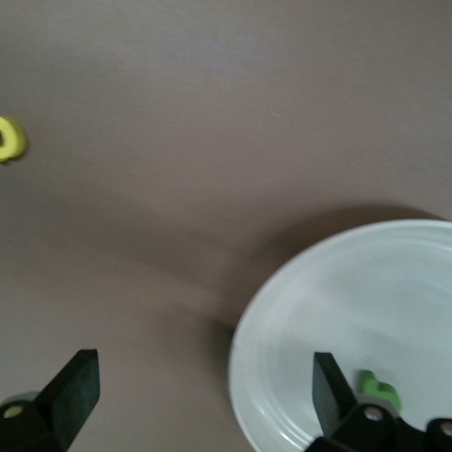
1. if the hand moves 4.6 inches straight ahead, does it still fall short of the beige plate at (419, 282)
no
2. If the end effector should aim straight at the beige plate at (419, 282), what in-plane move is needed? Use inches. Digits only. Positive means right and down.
[4.8, -0.8]
